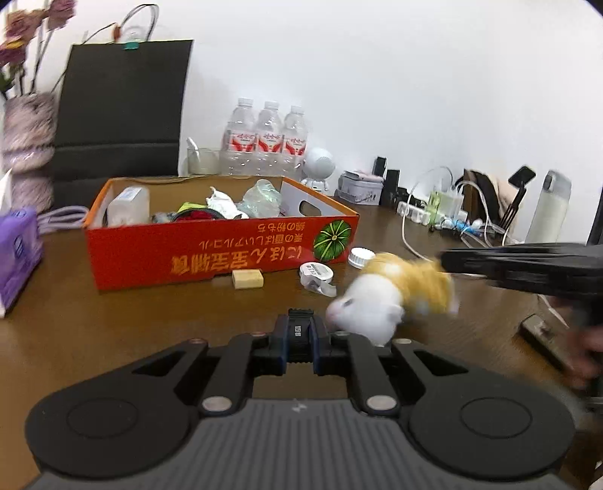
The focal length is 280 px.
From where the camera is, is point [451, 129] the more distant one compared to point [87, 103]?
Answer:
Yes
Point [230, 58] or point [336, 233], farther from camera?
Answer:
Point [230, 58]
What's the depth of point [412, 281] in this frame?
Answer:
24.3 cm
